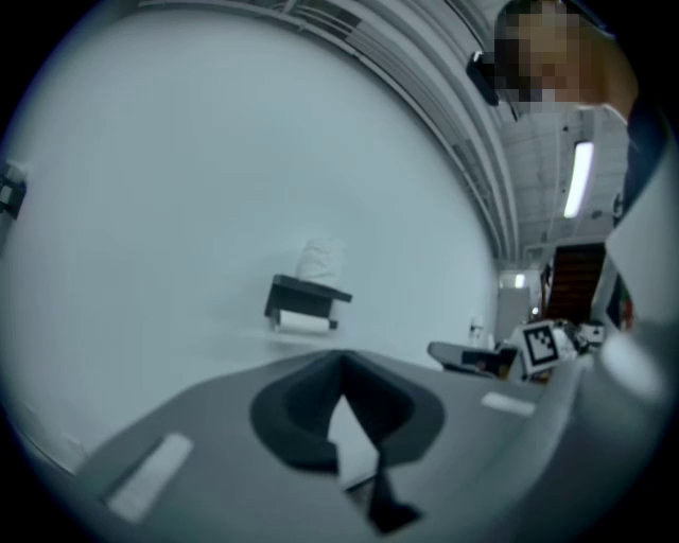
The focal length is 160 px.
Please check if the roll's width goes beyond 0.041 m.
yes
